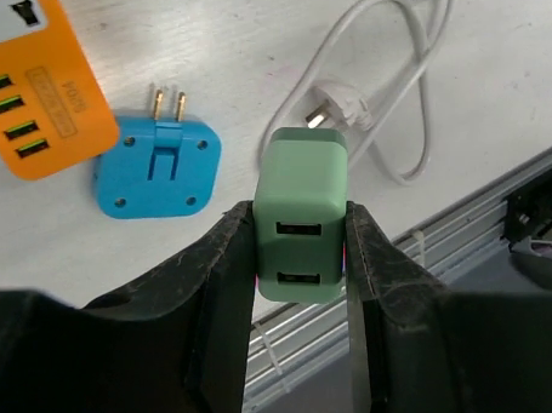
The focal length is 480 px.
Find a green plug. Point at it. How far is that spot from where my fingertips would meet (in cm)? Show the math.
Where the fingertips would meet: at (302, 214), depth ≈ 14.9 cm
Green plug: at (300, 201), depth ≈ 13.0 cm
Forward = object depth − fingertip depth = 13.0 − 14.9 = -1.9 cm
Right of the fingertips ≈ 0.0 cm
Down from the fingertips ≈ -0.6 cm
Total distance = √(forward² + right² + down²) = √((-1.9)² + 0.0² + (-0.6)²) = 2.0 cm
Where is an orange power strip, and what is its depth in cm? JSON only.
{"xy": [11, 56], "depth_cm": 18.8}
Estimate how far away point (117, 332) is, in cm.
3.3
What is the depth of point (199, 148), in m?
0.270
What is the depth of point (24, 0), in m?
0.183
